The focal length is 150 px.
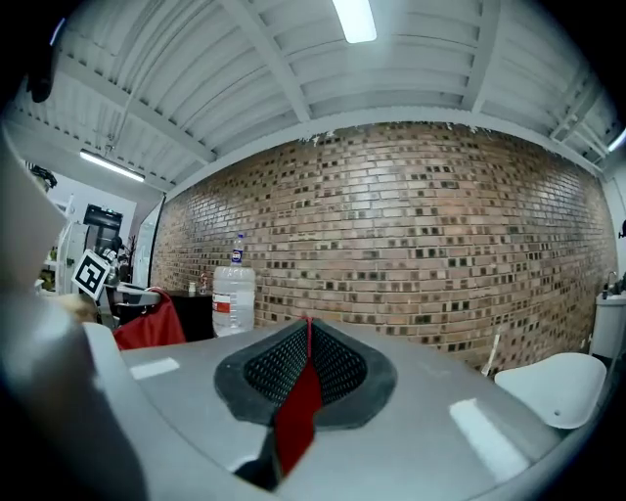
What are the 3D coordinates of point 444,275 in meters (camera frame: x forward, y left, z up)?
(0.643, -0.731, -0.149)

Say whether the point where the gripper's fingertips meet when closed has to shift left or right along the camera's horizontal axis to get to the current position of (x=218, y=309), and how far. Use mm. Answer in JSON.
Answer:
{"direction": "left", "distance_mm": 490}

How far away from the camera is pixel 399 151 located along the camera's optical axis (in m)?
0.838

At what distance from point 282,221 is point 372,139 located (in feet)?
3.047

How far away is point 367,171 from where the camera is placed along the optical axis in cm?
89.6

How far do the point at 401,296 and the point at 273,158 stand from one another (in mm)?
1471

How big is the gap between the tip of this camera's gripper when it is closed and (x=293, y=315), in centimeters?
88.6

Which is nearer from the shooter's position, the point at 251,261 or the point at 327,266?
the point at 327,266

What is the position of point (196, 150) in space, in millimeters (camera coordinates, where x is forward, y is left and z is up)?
(1463, 1546, 1319)

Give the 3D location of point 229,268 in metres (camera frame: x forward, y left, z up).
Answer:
(0.762, 0.458, -0.113)

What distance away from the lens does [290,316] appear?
0.906 metres

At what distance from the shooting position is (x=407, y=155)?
0.814 m

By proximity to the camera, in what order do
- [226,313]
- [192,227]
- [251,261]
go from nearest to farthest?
1. [226,313]
2. [251,261]
3. [192,227]

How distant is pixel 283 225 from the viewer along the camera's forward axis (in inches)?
41.04

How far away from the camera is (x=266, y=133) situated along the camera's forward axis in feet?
4.930

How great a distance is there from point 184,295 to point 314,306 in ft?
3.560

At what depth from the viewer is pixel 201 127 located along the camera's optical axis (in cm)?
126.4

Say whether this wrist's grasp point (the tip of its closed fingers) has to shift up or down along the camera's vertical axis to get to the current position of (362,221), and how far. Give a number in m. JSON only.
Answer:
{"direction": "up", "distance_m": 0.214}

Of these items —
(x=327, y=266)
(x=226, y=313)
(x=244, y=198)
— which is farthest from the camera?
(x=244, y=198)

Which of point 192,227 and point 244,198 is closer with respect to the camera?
point 244,198

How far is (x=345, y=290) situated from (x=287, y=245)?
1.593ft

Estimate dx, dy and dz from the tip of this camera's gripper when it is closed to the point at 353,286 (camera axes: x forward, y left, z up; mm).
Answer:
(704, -248, -163)

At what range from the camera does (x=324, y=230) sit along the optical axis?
929 mm

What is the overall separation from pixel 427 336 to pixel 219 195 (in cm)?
210.7

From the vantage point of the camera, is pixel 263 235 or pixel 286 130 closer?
pixel 263 235

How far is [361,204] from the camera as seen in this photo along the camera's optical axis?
0.875 metres

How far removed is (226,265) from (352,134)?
4.984 ft
